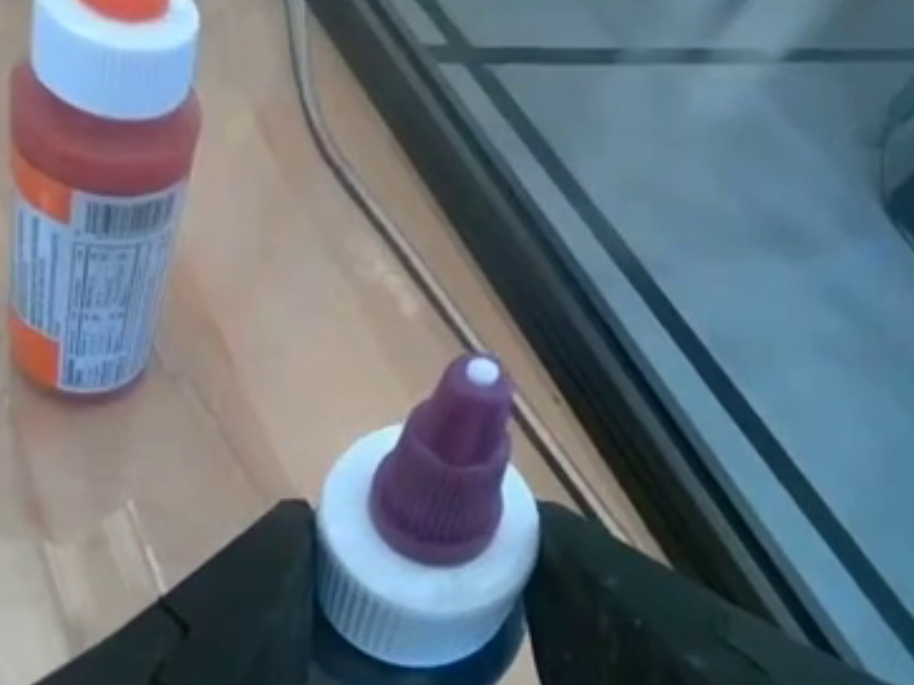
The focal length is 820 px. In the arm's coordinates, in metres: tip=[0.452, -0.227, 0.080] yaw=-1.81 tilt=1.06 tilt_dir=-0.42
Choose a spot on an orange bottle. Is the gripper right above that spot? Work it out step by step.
Orange bottle: pixel (114, 144)
Where the gripper would land: (416, 559)
Gap right in the picture ≈ -0.052 m
Gap up in the picture ≈ 0.064 m
Picture right, in the arm's axes = (cos(yaw), sin(yaw)) = (cos(-1.81), sin(-1.81)) = (-0.237, -0.972)
Picture up, in the arm's axes = (-sin(yaw), cos(yaw)) = (0.972, -0.237)
Move = gap right × picture right + gap up × picture up = -0.052 × (-0.237, -0.972) + 0.064 × (0.972, -0.237) = (0.075, 0.035) m
Target = tip + move = (0.452, -0.227) + (0.075, 0.035) = (0.527, -0.192) m
Distance to move = √(0.075² + 0.035²) = 0.083 m
Lined up (within 0.02 m)? 0.083 ≥ 0.02, so no
